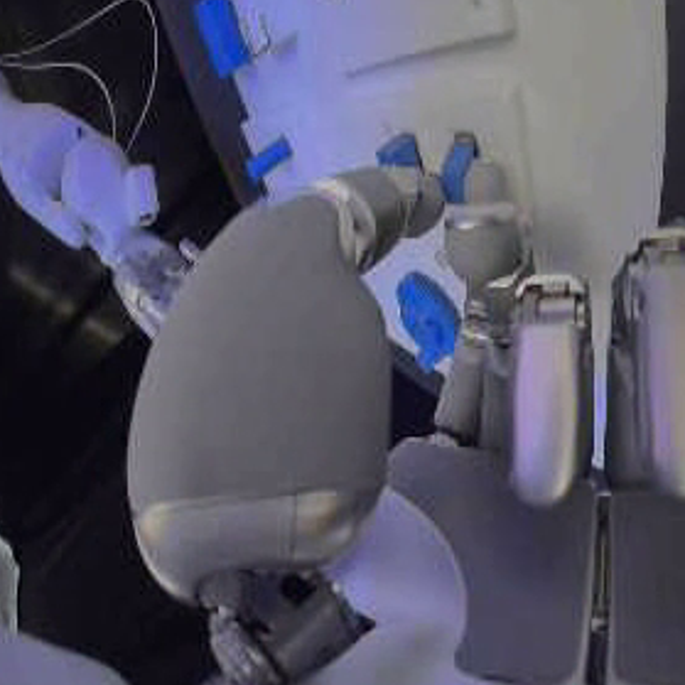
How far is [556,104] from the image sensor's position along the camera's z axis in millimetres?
87

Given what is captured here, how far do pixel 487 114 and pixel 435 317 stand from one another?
0.14 metres

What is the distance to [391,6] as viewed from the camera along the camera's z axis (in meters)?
0.11

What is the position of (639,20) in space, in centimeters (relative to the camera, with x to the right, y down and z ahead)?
(8.2, -7.0, 4.8)

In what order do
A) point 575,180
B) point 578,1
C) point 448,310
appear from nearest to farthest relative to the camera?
point 578,1 → point 575,180 → point 448,310

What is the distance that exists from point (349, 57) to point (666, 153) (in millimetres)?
153

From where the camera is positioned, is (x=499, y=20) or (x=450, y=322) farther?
(x=450, y=322)

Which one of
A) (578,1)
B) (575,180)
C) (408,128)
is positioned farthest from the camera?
(408,128)

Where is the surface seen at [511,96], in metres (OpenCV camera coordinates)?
(0.060, -0.071, 0.095)

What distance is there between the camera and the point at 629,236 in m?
0.09

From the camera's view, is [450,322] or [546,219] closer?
[546,219]

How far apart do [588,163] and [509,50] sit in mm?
45

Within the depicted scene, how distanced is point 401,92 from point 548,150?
3.03 inches

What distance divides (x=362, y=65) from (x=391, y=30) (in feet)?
0.10

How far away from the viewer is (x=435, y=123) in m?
0.13

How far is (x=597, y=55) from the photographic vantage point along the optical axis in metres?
0.07

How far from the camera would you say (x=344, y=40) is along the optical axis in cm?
14.5

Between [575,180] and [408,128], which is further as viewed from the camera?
[408,128]

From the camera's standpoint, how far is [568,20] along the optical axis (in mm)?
66

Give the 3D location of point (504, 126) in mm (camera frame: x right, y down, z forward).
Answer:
(60, -65, 104)

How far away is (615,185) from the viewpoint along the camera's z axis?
0.280 feet

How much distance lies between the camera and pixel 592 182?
9.2 centimetres

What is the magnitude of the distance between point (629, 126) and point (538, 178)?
0.04m
